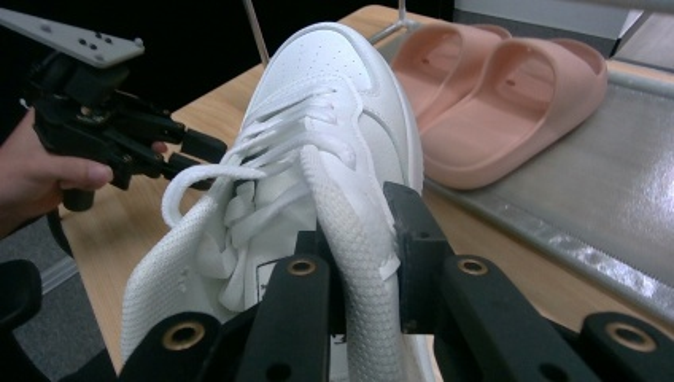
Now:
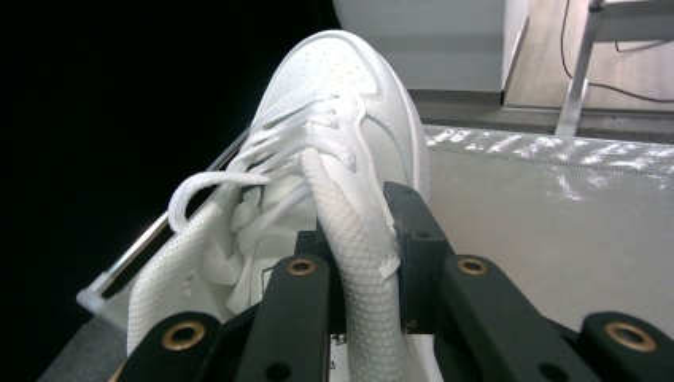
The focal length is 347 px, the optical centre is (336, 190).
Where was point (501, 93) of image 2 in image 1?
[616, 41]
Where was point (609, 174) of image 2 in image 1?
out of view
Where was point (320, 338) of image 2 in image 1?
on the gripper
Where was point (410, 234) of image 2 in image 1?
on the gripper
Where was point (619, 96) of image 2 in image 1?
out of view
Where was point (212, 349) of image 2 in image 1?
on the gripper
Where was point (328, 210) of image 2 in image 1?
moved
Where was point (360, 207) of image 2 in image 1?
moved
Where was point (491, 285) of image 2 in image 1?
on the gripper
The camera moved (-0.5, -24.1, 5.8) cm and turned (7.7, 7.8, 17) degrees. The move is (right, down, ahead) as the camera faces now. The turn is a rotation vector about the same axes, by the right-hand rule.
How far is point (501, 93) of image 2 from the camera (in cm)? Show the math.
Match in image 1: (616, 41)
Lens distortion: small
Corrected for the turn = (616, 41) rotated by (-7.7, -7.8, -17) degrees = (493, 45)
Parallax in y = 45 - 93 = -48 px
Pixels from centre = 45 - 190 = -145 px
Depth = (focal length · move down - pixels from centre · move ahead) / parallax = (347 · (-24.1) - (-145) · 5.8) / (-48) = (-8362.7 - (-841)) / (-48) = -7521.7 / (-48) = 156.7 cm
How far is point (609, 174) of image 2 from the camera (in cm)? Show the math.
Match in image 1: out of view, so can't triangulate
Depth by eye ≈ 23.5 cm
